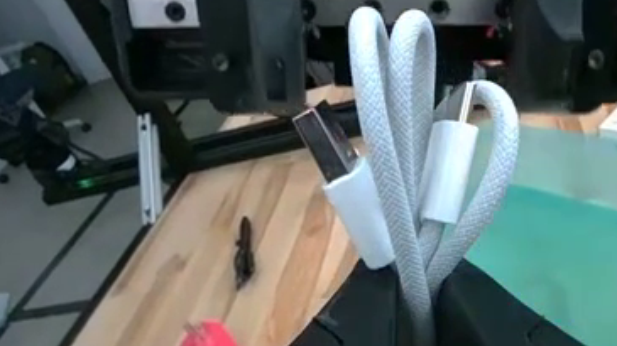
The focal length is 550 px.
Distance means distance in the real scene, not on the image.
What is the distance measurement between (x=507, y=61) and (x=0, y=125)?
0.847m

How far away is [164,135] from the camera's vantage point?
0.807 metres

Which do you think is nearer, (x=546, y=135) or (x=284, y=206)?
(x=546, y=135)

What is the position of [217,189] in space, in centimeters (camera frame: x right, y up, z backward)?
(-12.1, -2.4, -76.3)

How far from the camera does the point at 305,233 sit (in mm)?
597

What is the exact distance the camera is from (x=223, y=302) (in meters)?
0.555

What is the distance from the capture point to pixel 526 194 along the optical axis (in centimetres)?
50.2

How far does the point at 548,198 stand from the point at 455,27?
369 mm

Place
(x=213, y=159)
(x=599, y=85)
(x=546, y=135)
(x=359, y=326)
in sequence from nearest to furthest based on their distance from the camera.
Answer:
(x=359, y=326) < (x=599, y=85) < (x=546, y=135) < (x=213, y=159)

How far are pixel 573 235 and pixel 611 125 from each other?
141 mm

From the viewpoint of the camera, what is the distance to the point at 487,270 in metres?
0.445

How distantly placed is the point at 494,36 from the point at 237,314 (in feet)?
1.388

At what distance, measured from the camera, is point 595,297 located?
379mm

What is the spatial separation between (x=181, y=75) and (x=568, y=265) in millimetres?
349

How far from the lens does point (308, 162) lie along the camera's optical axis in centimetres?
72.6

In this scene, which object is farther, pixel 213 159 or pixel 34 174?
pixel 34 174

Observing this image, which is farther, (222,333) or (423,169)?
(222,333)

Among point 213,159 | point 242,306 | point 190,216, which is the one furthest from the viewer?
point 213,159

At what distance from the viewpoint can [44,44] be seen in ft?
15.156

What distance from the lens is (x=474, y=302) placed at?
78 mm

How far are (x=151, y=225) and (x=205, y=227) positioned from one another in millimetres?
103

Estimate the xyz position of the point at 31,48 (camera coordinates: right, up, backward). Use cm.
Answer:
(-212.0, 96.2, -450.3)

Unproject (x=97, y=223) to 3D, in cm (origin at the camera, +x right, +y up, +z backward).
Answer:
(-111.5, -27.4, -305.8)
